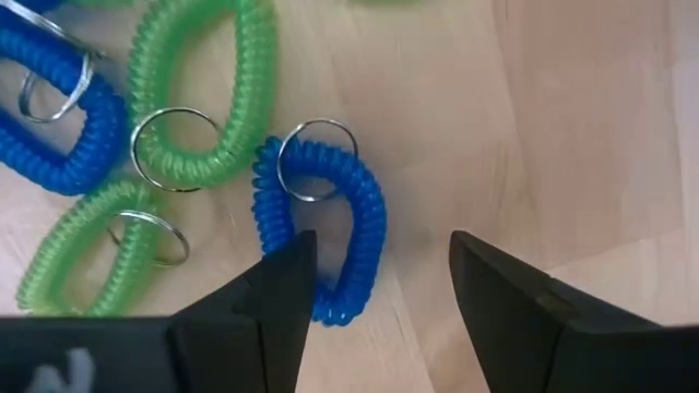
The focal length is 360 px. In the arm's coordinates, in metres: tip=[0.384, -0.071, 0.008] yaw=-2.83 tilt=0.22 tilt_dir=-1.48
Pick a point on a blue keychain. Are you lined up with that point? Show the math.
Blue keychain: pixel (332, 236)
Spot straight below the gripper: (384, 257)
Error right in the picture ≈ -0.016 m
Error up in the picture ≈ 0.006 m
Picture right, in the arm's axes = (cos(yaw), sin(yaw)) = (cos(-2.83), sin(-2.83)) = (-0.952, -0.307)
Picture up, in the arm's axes = (-sin(yaw), cos(yaw)) = (0.307, -0.952)
Move = error right × picture right + error up × picture up = -0.016 × (-0.952, -0.307) + 0.006 × (0.307, -0.952) = (0.017, -0.001) m
New position = tip + move = (0.384, -0.071) + (0.017, -0.001) = (0.401, -0.072) m
Length of the move = √(0.017² + (-0.001)²) = 0.017 m
Lined up (within 0.02 m)? 0.017 < 0.02, so yes
